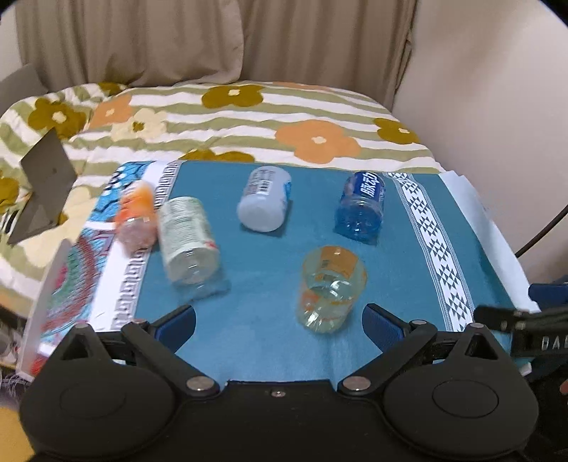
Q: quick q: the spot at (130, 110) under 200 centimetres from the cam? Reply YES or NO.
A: YES
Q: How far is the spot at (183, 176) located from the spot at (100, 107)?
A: 103.5 centimetres
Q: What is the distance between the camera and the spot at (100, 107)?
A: 92.9 centimetres
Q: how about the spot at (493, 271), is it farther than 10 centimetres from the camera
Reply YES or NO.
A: YES
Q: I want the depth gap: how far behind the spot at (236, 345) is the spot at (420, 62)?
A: 68.6 centimetres
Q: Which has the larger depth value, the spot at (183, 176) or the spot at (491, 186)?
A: the spot at (491, 186)
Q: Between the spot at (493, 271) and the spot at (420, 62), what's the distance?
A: 119.7 centimetres
